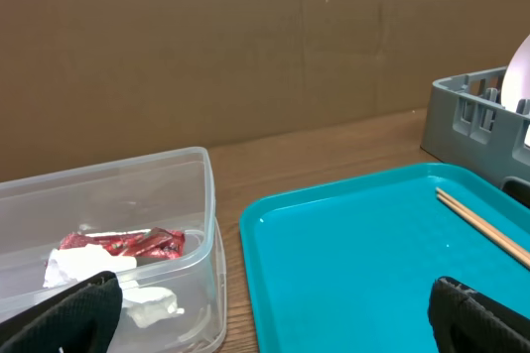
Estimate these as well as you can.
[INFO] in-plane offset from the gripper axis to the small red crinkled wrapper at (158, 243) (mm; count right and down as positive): [-121, 135]
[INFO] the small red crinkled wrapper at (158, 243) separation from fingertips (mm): 266
